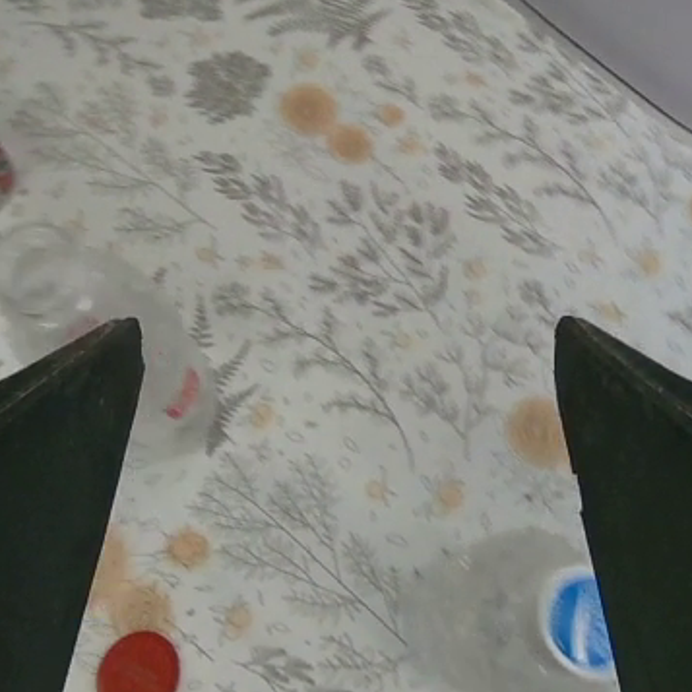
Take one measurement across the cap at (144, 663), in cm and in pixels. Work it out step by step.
Physical size ≈ 3.9 cm
Endpoints: (101, 663), (179, 663)
Size in the image = 179 - 101 = 78 px
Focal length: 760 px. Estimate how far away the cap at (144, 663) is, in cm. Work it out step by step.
Distance = focal length × physical size / size in the image = 760 × 3.9 / 78 = 38.0 cm
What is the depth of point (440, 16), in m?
0.575
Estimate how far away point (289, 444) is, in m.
0.438
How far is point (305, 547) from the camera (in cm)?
41.5
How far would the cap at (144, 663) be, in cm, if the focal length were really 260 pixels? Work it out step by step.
Distance = focal length × physical size / size in the image = 260 × 3.9 / 78 = 13.0 cm
